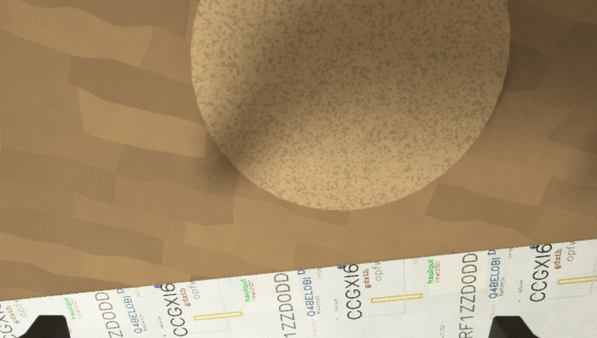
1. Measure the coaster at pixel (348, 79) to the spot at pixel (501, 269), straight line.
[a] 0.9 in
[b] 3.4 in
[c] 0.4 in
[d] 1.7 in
[b] 3.4 in
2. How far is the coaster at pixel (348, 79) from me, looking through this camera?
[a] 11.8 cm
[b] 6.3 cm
[a] 11.8 cm
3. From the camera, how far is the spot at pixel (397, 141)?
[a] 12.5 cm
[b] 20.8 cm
[a] 12.5 cm
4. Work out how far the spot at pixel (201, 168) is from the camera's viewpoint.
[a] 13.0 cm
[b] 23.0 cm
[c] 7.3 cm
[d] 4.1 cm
[a] 13.0 cm
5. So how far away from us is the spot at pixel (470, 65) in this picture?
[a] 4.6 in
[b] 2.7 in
[a] 4.6 in
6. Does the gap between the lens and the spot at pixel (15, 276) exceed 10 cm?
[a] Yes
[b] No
[a] Yes
